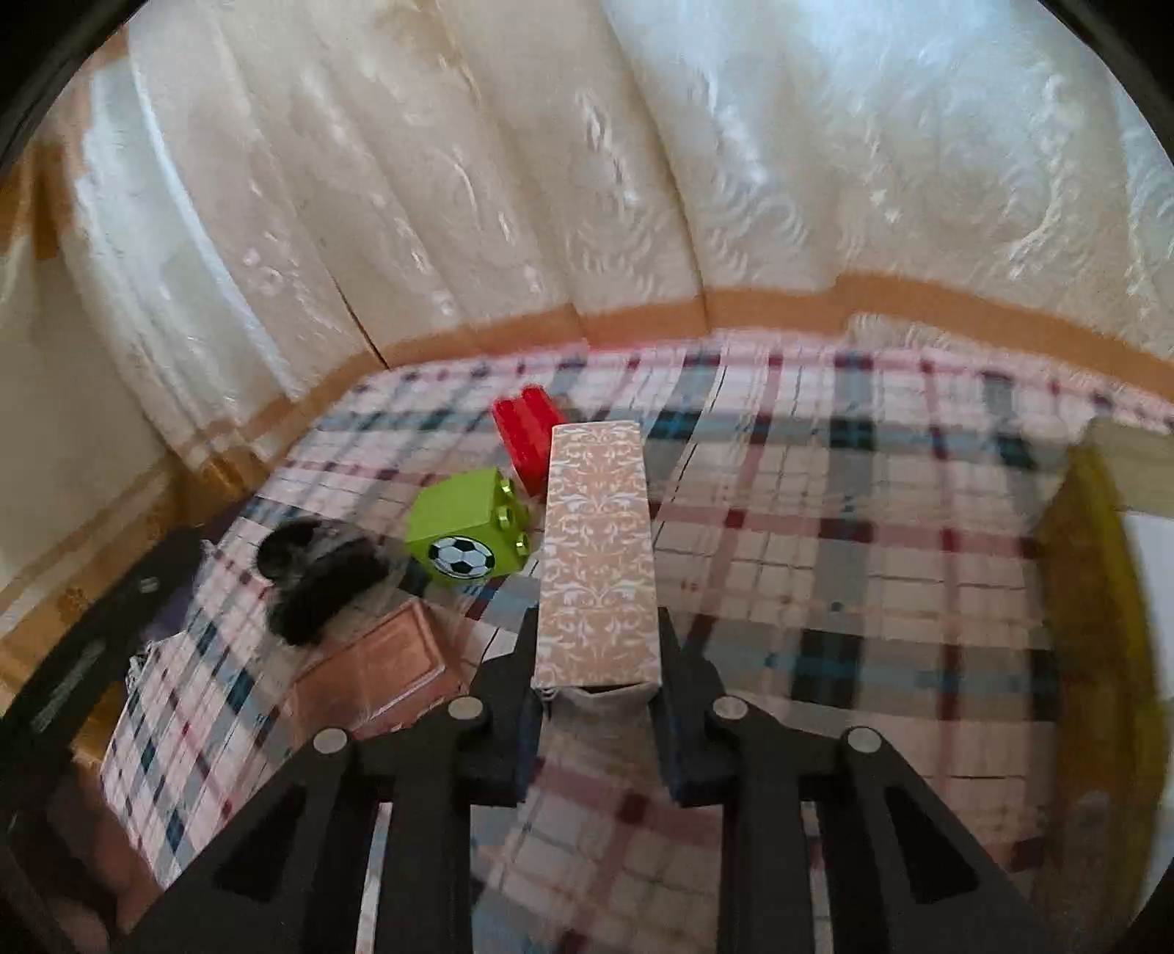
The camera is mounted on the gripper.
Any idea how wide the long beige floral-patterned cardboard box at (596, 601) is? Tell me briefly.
Something like 1.0 inches.

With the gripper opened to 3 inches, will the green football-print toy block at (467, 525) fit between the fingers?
Yes.

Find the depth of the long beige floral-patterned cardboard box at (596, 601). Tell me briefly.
3.7 inches, roughly.

